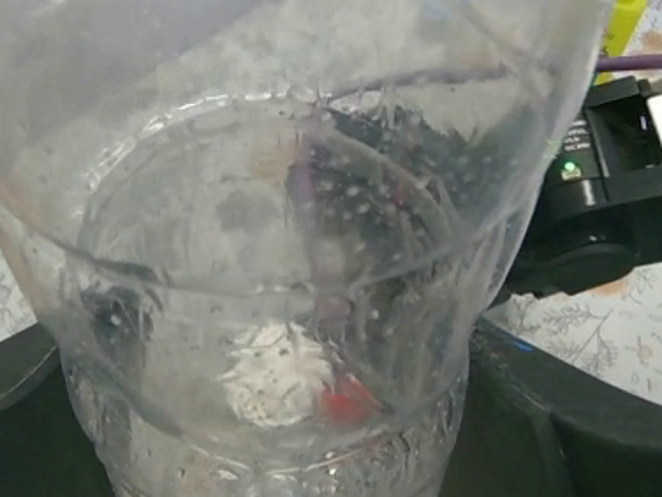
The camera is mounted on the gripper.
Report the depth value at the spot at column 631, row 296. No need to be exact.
~605 millimeters
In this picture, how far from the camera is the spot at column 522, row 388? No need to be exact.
~91 millimeters
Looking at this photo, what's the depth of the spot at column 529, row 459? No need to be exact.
~82 millimeters
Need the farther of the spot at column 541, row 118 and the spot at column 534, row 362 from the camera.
the spot at column 541, row 118
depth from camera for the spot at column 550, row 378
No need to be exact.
~94 millimeters
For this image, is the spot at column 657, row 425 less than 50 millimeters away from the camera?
nope
